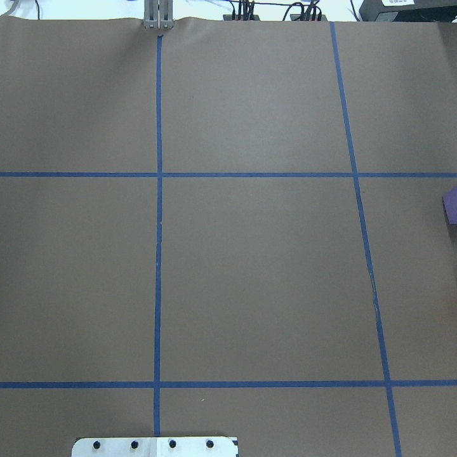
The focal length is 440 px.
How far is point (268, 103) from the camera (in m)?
0.971
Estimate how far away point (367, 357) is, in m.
0.780
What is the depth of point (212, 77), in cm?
98.5
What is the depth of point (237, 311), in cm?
80.3
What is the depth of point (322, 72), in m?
0.995
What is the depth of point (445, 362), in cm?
78.0
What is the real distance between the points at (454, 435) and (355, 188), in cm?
46.2
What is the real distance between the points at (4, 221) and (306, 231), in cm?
58.6
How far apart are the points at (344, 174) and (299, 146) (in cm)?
10.8
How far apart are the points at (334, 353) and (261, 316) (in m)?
0.140
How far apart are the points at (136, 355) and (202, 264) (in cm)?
20.2
